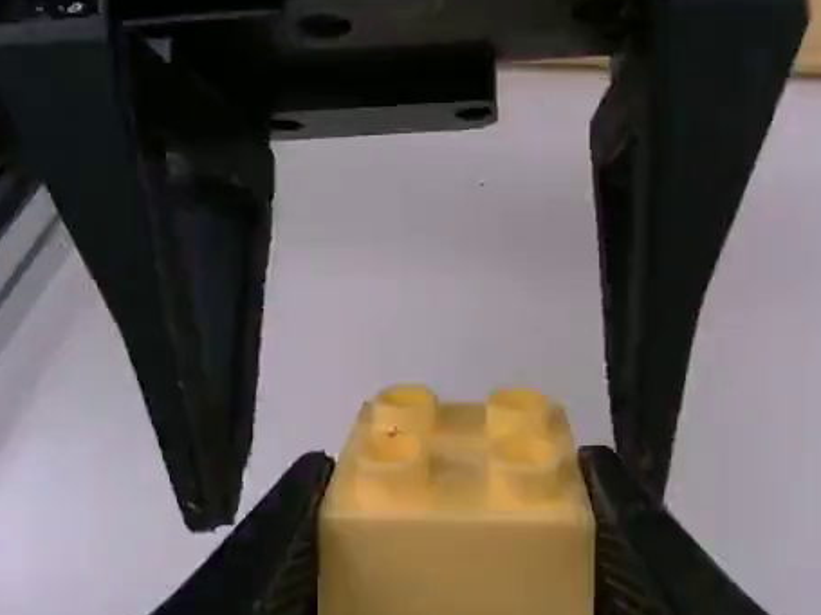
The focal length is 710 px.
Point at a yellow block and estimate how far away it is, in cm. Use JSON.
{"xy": [457, 523], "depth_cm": 7.9}
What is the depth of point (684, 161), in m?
0.097
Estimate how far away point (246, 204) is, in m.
0.141
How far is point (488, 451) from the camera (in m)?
0.091
